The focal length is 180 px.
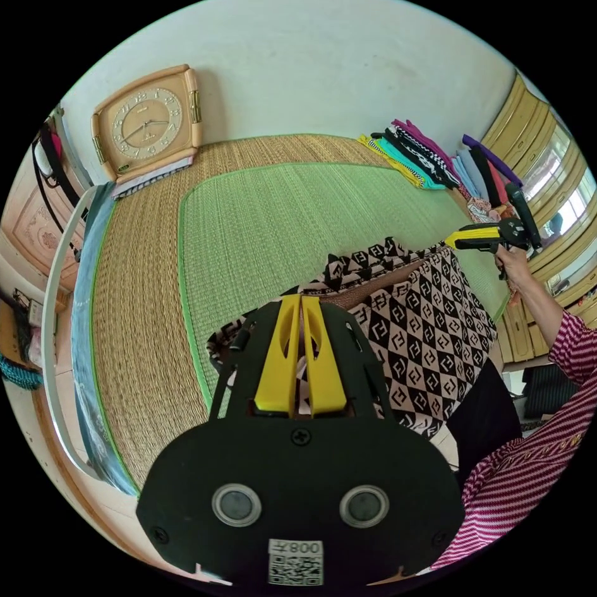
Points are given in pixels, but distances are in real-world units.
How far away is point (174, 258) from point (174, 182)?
0.330 m

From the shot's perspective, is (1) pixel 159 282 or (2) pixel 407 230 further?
(2) pixel 407 230

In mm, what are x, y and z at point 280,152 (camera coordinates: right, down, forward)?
(-70, -539, 522)

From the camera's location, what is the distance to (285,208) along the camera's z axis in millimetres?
416

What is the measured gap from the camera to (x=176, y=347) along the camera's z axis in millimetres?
268

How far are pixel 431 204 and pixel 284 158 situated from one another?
0.627 metres

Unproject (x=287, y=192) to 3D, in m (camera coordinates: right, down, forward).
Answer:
(-0.032, -0.295, 0.442)

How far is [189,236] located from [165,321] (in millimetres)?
200

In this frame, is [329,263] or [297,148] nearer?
[329,263]

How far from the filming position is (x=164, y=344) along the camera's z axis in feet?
0.872

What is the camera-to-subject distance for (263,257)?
35.7 cm

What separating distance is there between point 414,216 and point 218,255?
0.623m

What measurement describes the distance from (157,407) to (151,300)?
0.210 meters

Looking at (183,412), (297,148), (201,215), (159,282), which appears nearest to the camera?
(183,412)

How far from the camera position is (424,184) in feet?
1.825

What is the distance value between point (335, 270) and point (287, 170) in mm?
405

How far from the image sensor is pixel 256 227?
38.3 centimetres

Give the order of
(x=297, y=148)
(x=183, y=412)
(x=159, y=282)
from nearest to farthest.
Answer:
(x=183, y=412), (x=159, y=282), (x=297, y=148)

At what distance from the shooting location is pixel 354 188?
19.36 inches

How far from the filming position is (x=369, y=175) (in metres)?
0.547

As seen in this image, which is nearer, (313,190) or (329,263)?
(329,263)

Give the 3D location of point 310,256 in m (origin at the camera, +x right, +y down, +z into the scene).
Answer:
(0.026, -0.091, 0.372)

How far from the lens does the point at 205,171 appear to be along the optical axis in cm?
44.8
